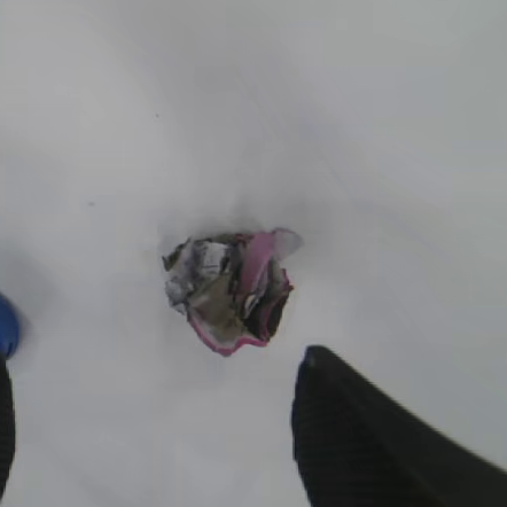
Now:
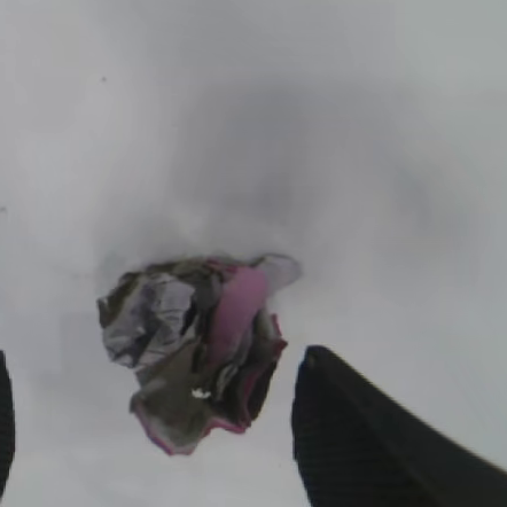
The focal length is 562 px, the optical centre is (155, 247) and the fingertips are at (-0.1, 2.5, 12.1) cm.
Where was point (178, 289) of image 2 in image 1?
[216, 248]
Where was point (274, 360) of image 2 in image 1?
[284, 295]
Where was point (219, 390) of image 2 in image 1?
[246, 311]
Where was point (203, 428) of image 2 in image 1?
[236, 337]
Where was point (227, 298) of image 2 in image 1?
[249, 252]
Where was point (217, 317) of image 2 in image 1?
[243, 268]
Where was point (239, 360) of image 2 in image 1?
[259, 293]
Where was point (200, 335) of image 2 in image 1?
[232, 271]
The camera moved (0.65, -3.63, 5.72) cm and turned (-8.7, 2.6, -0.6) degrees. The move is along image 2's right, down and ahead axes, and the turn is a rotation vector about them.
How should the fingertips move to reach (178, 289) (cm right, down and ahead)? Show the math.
Same point in image 1: (216, 248)
Lens distortion: small
With the camera's turn undone = (216, 248) rotated by (8.7, -2.6, 0.6) degrees = (191, 163)
Parallax in y = 163 - 289 = -126 px
Pixels from centre = 163 - 247 = -84 px
Depth = (focal length · move down - pixels from centre · move ahead) / parallax = (562 · (-3.63) - (-84) · 5.72) / (-126) = (-2040.06 - (-480.48)) / (-126) = -1559.58 / (-126) = 12.4 cm
Right of the camera = (x - centre x) · depth / focal length = (178 - 155) · 12.4 / 562 = 0.5 cm
Down from the camera = (y - centre y) · depth / focal length = (289 - 247) · 12.4 / 562 = 0.9 cm
From the fingertips = (right, down, depth) - fingertips = (0.5, 0.9, 12.4) - (-0.1, 2.5, 12.1) = (0.6, -1.6, 0.3) cm
Between the fingers? maybe
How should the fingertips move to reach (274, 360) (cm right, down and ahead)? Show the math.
Same point in image 1: (284, 295)
Lens distortion: small
With the camera's turn undone = (284, 295) rotated by (8.7, -2.6, 0.6) degrees = (257, 211)
Parallax in y = 211 - 360 = -149 px
Pixels from centre = 211 - 247 = -36 px
Depth = (focal length · move down - pixels from centre · move ahead) / parallax = (562 · (-3.63) - (-36) · 5.72) / (-149) = (-2040.06 - (-205.92)) / (-149) = -1834.14 / (-149) = 12.3 cm
Right of the camera = (x - centre x) · depth / focal length = (274 - 155) · 12.3 / 562 = 2.6 cm
Down from the camera = (y - centre y) · depth / focal length = (360 - 247) · 12.3 / 562 = 2.5 cm
From the fingertips = (right, down, depth) - fingertips = (2.6, 2.5, 12.3) - (-0.1, 2.5, 12.1) = (2.7, 0.0, 0.2) cm
Between the fingers? maybe
